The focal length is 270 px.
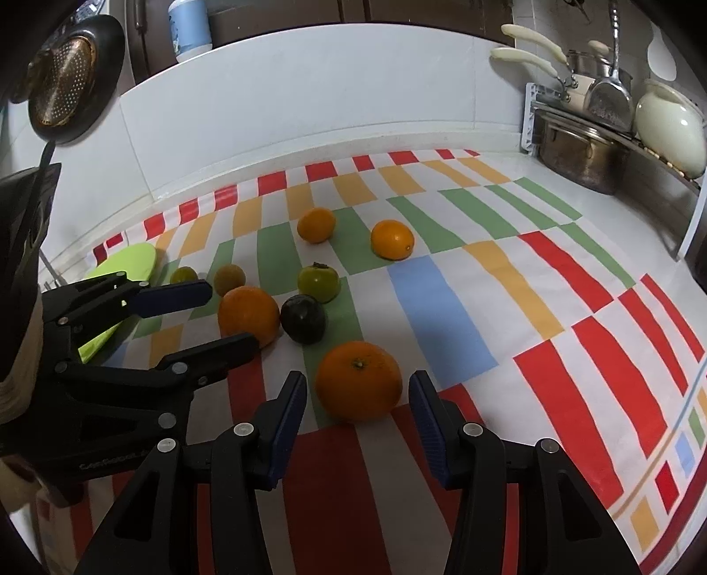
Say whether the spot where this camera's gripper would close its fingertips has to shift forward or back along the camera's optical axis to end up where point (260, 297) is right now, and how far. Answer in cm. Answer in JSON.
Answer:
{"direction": "forward", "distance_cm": 2.5}

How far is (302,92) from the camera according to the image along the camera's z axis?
304 millimetres

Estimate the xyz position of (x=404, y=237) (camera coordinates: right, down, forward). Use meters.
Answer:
(0.036, -0.051, 0.202)

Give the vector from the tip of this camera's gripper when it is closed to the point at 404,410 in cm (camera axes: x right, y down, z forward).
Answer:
(2.3, 1.8, 0.3)

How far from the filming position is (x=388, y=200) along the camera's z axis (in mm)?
294

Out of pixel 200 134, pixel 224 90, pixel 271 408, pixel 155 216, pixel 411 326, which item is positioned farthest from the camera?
pixel 155 216

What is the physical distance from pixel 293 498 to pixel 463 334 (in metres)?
0.135

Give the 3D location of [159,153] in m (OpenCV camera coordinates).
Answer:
(-0.305, -0.231, 0.286)

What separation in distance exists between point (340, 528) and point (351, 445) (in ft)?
0.145

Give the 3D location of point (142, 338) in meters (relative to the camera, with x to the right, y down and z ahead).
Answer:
(-0.191, 0.030, 0.184)

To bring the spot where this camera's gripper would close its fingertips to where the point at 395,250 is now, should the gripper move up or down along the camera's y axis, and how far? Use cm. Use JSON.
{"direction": "up", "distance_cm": 7.8}

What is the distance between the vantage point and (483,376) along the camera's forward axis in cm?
13.9

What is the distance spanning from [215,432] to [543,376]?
19.5 centimetres

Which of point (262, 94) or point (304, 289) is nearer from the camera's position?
point (304, 289)

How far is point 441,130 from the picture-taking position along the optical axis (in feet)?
1.290

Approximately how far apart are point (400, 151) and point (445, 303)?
13.09 inches

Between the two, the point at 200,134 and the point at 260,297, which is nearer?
the point at 260,297

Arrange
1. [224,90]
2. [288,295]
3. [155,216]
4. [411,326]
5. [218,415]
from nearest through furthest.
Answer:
[218,415], [411,326], [288,295], [224,90], [155,216]

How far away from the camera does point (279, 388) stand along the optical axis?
0.148m

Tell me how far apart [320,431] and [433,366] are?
0.236 ft

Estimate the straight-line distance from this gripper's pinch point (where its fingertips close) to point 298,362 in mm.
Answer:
47

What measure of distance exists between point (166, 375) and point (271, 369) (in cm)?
7.5

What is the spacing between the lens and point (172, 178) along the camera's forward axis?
1.061 feet

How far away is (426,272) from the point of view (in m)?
0.203

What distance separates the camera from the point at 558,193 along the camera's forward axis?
29.8cm

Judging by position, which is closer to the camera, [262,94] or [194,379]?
[194,379]

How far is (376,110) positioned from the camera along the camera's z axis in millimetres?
355
